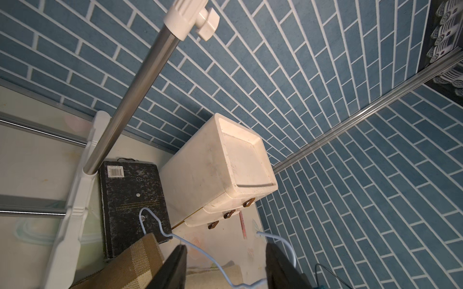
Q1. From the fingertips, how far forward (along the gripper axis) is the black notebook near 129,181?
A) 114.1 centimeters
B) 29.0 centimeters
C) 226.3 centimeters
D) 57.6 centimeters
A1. B

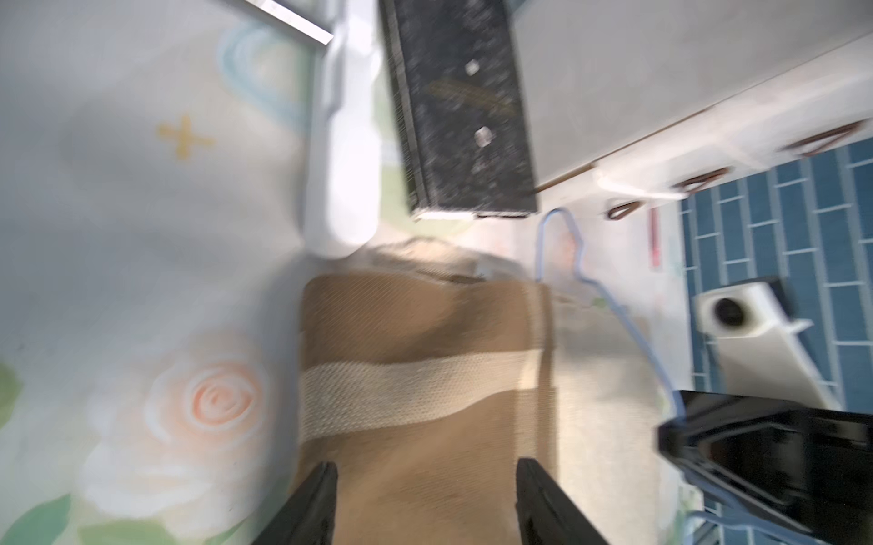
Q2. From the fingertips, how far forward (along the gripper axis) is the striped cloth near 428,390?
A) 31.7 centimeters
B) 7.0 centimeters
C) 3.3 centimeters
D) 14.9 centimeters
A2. B

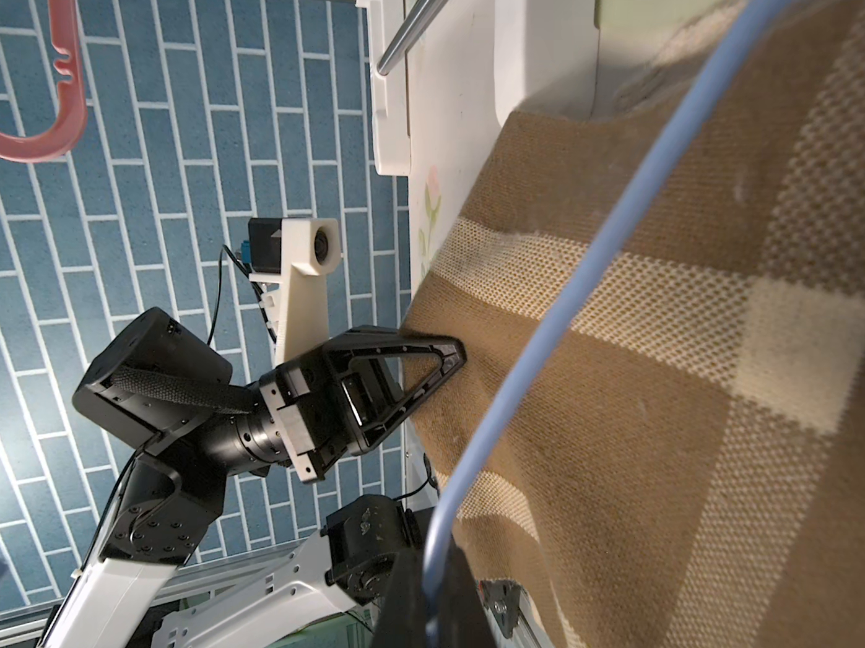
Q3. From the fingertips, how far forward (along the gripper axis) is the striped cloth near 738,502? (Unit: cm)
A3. 1.4 centimeters.

